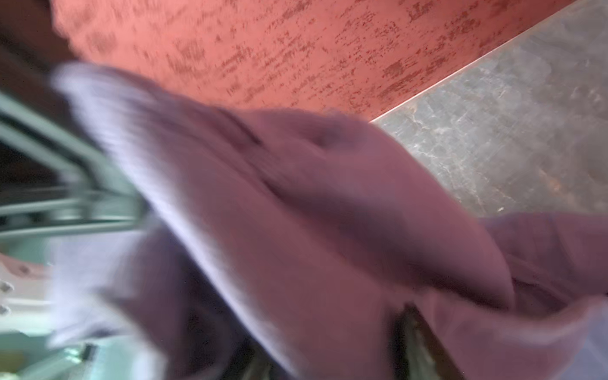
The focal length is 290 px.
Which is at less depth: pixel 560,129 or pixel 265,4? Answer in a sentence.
It's pixel 560,129.
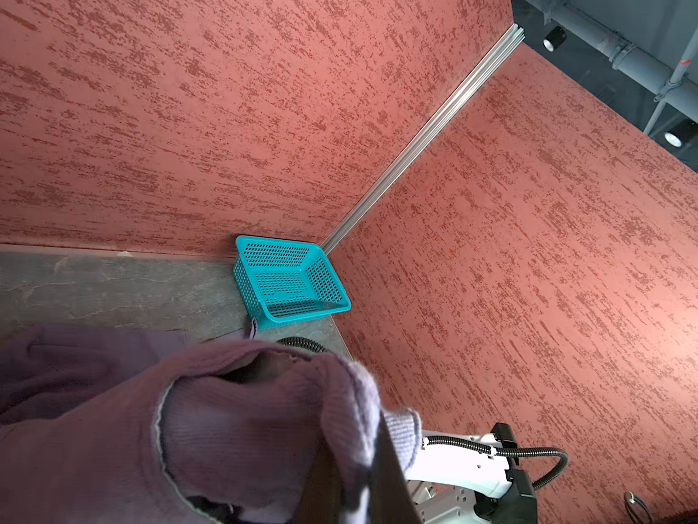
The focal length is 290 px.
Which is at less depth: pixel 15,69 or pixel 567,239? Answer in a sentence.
It's pixel 15,69.
